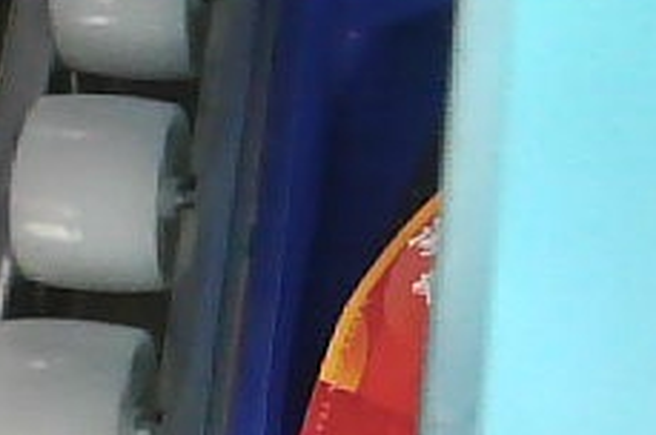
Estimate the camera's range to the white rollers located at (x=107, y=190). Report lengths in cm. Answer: 23.3 cm
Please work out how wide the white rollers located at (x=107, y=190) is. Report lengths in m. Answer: 0.029 m
